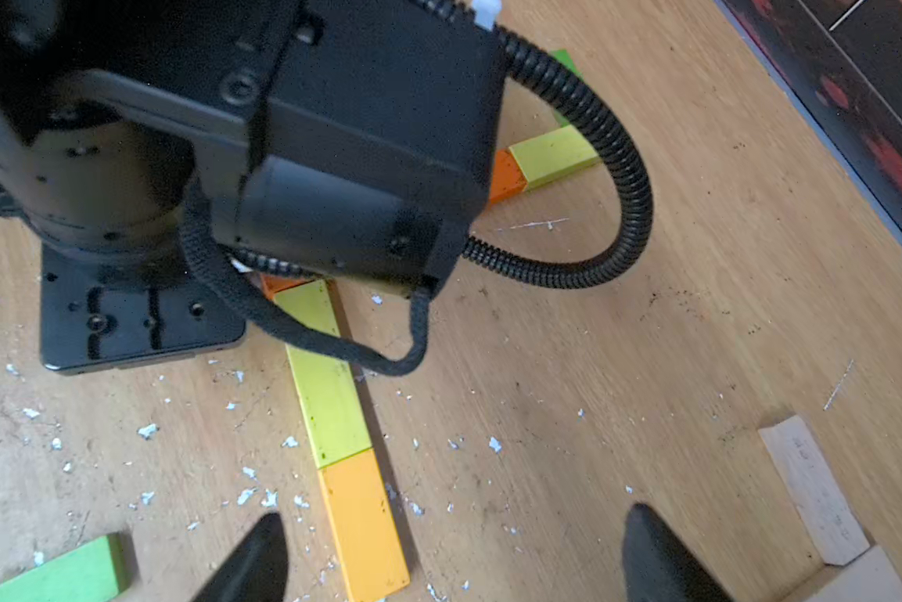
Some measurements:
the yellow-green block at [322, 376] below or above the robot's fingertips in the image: above
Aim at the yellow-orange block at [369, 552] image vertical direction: down
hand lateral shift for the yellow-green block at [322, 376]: 0.065 metres to the left
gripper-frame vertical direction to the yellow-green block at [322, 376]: down
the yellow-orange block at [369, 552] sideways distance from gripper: 0.036 metres to the left
